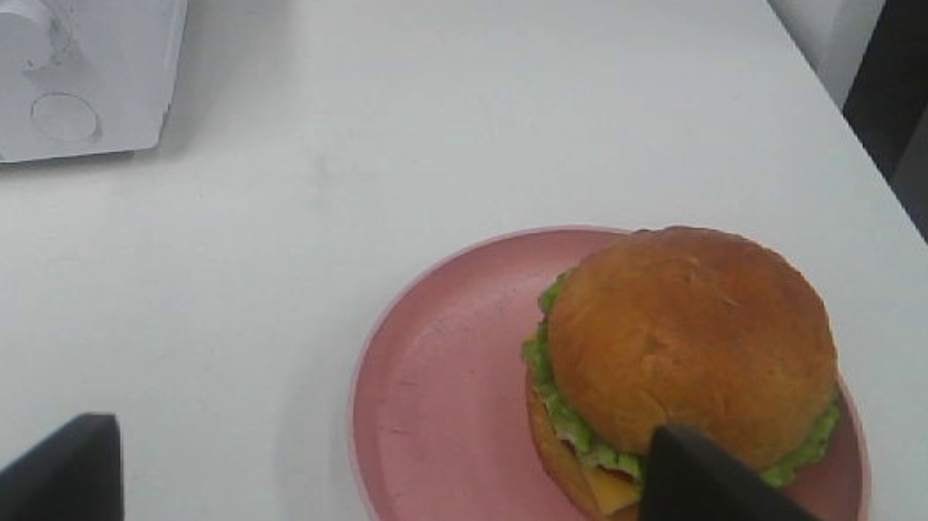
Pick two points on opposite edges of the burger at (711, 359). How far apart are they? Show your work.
True size ≈ 11.5 cm
Edge pixels: (530, 415), (829, 323)
Size in the image = √((829 − 530)² + (415 − 323)²) = 313 px
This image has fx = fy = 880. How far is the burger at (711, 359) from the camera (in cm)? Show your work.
Distance = focal length × true size ÷ size in the image = 880 × 11.5 ÷ 313 = 32.3 cm
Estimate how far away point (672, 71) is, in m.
0.562
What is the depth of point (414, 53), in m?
0.598
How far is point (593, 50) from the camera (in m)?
0.584
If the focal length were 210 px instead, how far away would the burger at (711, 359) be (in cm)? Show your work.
Distance = focal length × true size ÷ size in the image = 210 × 11.5 ÷ 313 = 7.7 cm
